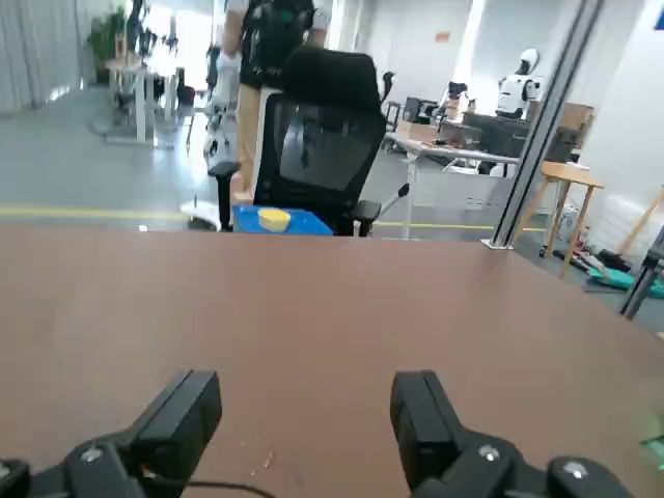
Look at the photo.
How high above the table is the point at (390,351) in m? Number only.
0.000

